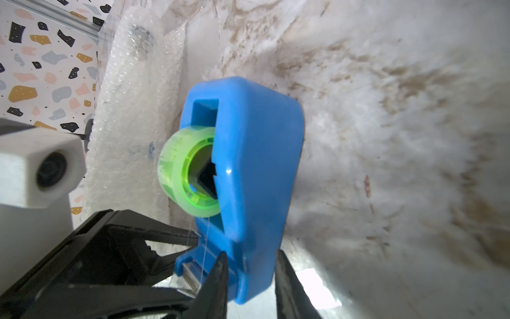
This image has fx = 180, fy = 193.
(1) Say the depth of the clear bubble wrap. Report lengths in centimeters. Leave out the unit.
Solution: 19.2
